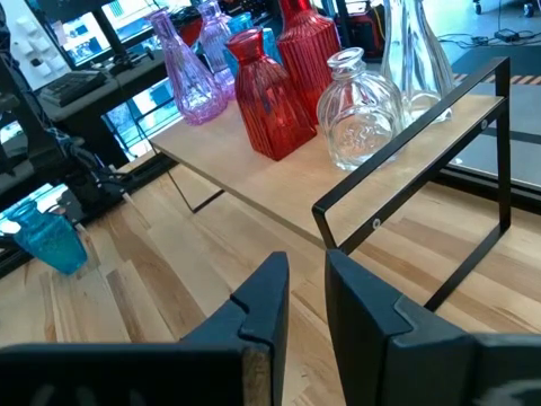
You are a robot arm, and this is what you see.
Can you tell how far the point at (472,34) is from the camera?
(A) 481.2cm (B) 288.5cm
(B)
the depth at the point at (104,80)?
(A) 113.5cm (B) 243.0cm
(A)
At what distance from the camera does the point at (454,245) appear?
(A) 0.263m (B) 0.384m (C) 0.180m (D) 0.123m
(B)
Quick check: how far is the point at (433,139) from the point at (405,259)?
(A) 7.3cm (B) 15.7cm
(B)
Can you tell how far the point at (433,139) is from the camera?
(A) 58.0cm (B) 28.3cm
(B)
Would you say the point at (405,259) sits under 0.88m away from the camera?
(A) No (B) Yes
(B)
